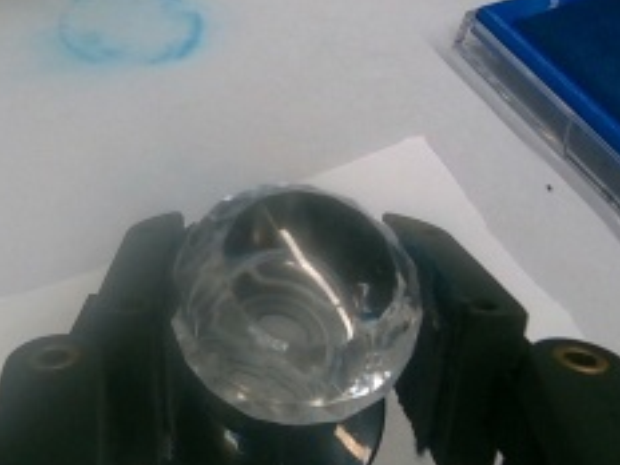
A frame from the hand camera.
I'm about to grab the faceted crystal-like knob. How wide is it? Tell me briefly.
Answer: Just about 3.5 cm.
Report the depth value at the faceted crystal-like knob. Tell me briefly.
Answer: 8.4 cm from the camera.
